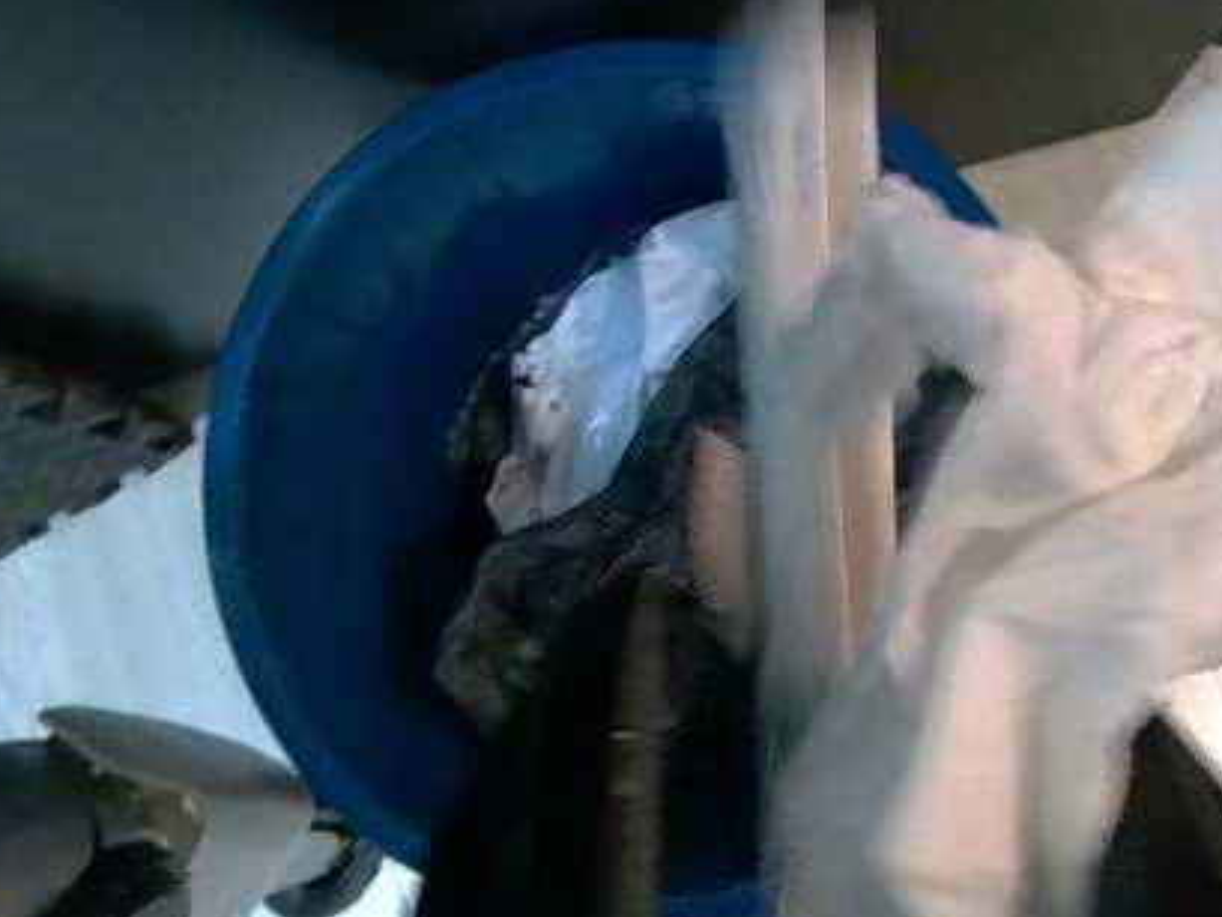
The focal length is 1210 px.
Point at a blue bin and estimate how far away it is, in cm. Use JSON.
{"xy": [542, 162], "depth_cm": 47.3}
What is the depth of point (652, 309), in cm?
50.6
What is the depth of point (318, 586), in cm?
46.6
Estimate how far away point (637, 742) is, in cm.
7.8
